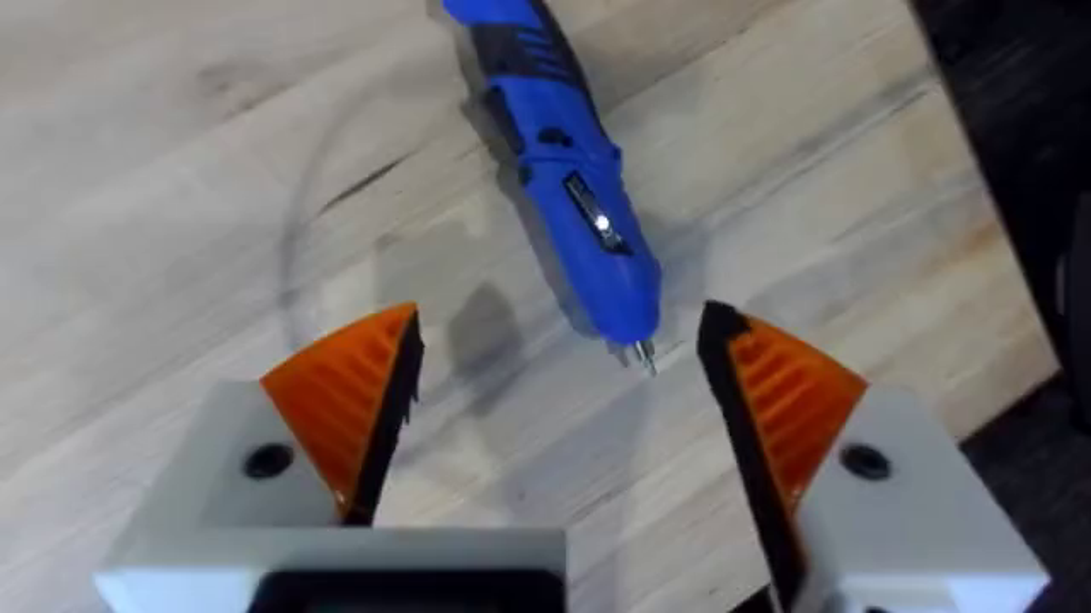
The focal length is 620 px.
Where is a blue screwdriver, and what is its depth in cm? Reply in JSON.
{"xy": [536, 99], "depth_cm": 30.3}
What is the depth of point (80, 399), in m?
0.304
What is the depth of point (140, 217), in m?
0.302
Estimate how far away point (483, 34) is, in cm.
30.3
